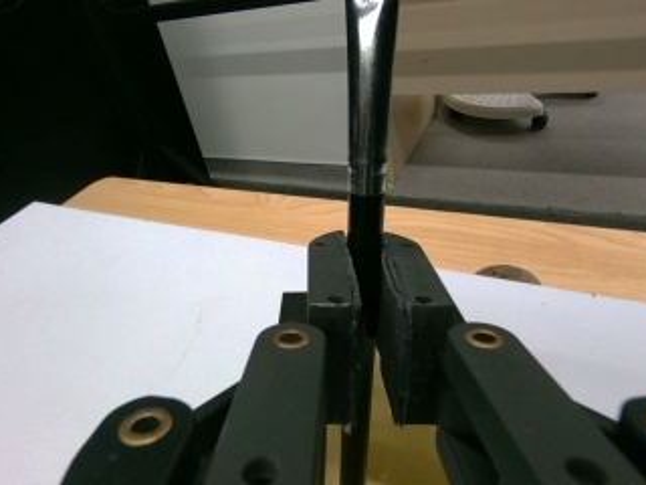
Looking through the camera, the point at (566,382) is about 9.0 in away.
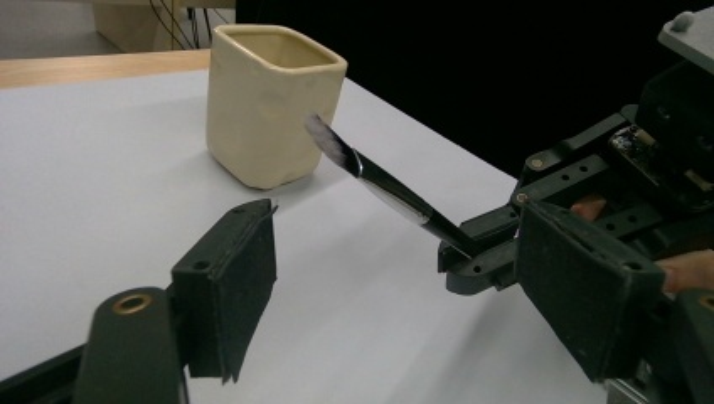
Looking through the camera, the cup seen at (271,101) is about 9.6 in away.
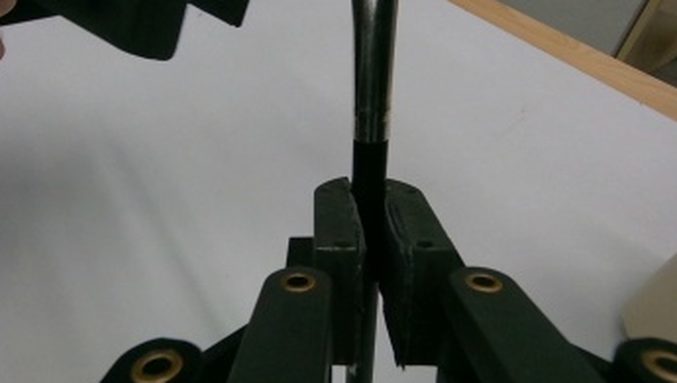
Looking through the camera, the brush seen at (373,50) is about 2.9 in away.
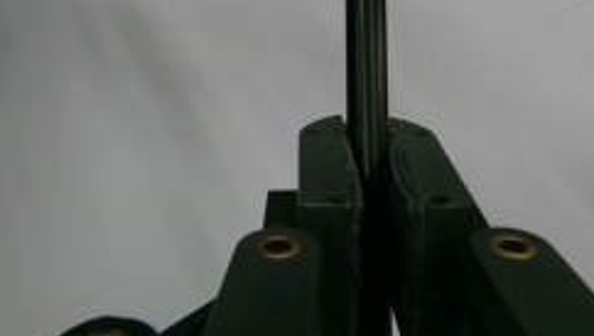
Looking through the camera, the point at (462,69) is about 10.3 in away.
